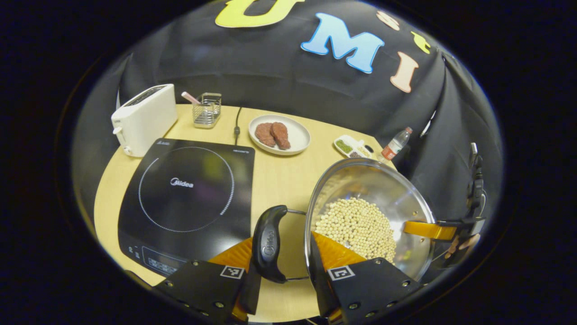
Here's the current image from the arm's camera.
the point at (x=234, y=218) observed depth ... 22 cm.
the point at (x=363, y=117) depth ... 62 cm.
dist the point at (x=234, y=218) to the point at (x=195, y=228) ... 7 cm.
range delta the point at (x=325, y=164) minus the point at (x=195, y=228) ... 25 cm.
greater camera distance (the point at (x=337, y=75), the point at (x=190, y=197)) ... The point at (x=337, y=75).
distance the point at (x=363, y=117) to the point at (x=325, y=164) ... 43 cm.
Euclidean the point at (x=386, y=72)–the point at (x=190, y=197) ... 85 cm.
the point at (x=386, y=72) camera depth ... 40 cm.
